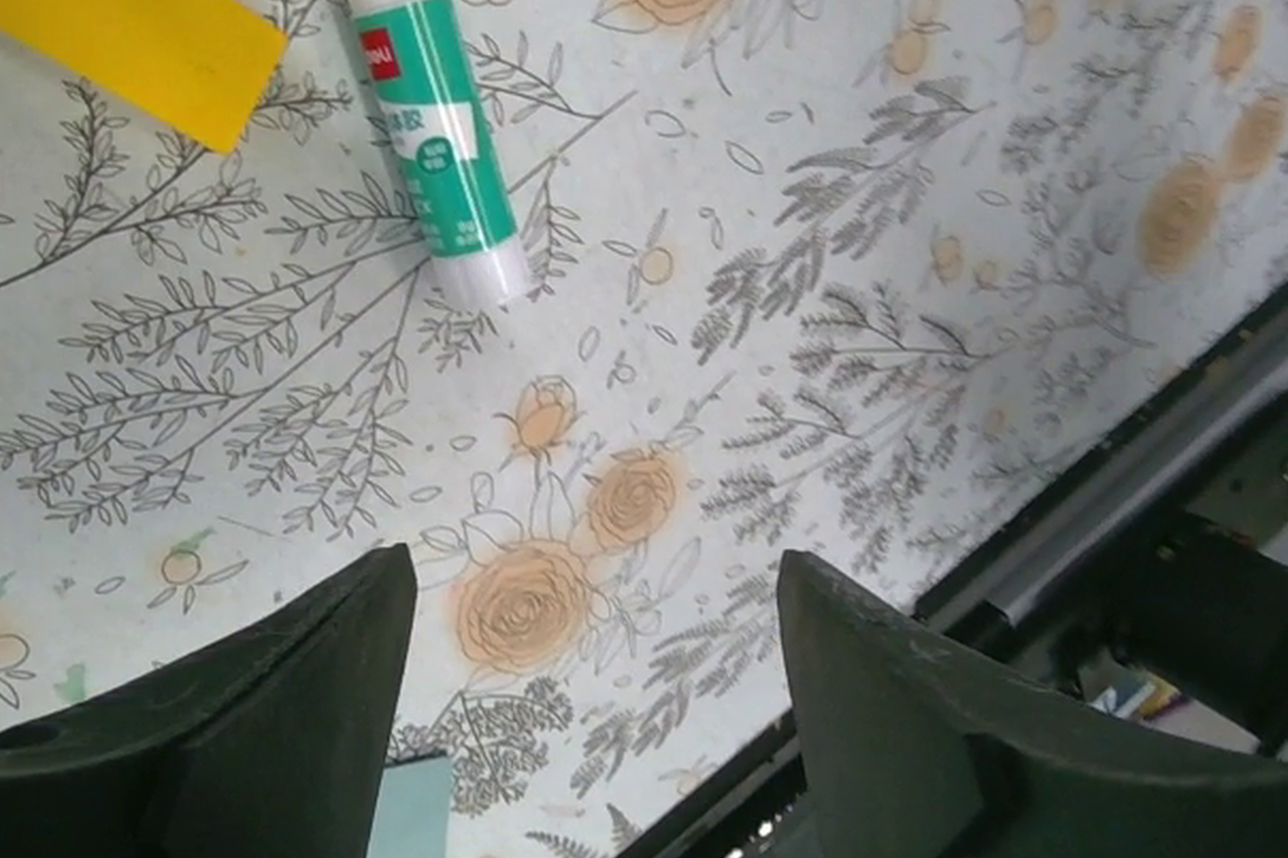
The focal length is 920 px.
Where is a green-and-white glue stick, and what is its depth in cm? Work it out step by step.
Location: (431, 113)
Edge pixels: (386, 125), (480, 98)
Size in pixels = sqrt((480 - 386)^2 + (125 - 98)^2) = 98 px
True size: about 1.9 cm
Depth = focal length * true size / size in pixels = 920 * 1.9 / 98 = 17.8 cm
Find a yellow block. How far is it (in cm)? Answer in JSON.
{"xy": [98, 20], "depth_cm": 15.1}
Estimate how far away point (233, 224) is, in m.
0.183
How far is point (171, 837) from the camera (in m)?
0.067
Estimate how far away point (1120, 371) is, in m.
0.333
